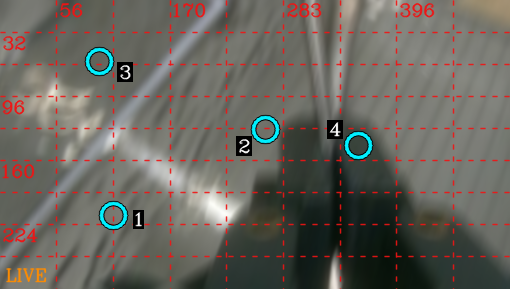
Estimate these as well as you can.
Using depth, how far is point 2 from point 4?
12.9 cm
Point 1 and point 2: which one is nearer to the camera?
point 1
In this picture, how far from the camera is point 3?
18.1 cm
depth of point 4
8.7 cm
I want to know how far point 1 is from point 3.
6.7 cm
